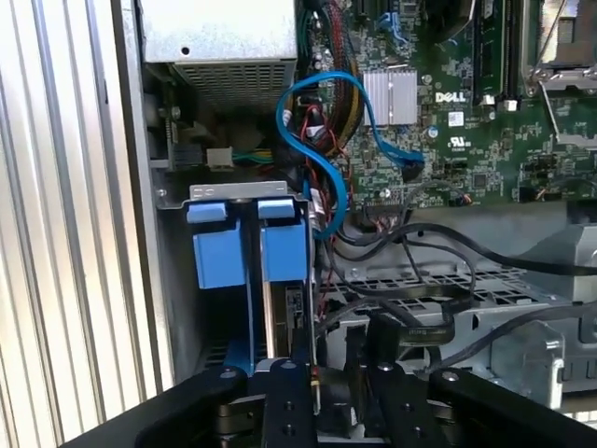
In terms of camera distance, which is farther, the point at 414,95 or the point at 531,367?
the point at 414,95

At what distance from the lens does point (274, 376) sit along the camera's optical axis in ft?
0.350

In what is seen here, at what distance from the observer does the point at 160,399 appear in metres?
0.092

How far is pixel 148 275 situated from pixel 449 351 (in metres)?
0.198

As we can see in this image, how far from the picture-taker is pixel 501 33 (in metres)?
0.276

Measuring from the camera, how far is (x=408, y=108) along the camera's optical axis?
0.978 ft

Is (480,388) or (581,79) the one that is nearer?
(480,388)

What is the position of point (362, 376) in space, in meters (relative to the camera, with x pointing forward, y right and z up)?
(0.112, 0.020, -0.045)

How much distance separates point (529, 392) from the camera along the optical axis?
211mm

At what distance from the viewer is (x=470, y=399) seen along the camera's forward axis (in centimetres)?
9.3

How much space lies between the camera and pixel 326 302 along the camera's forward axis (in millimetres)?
272

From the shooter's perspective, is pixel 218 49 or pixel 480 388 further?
pixel 218 49

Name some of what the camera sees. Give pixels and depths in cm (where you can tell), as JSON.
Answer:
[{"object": "thin blue data cable", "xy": [341, 192]}, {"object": "disk", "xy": [281, 253], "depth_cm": 17.3}, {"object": "slot among looping black wires", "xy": [420, 299]}]

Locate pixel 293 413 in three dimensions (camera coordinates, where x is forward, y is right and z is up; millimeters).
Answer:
(85, -1, -43)

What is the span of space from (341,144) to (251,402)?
18.8 centimetres

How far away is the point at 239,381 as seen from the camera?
0.333ft

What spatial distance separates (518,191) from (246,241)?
0.268 meters

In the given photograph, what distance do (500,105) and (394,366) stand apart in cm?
26.5
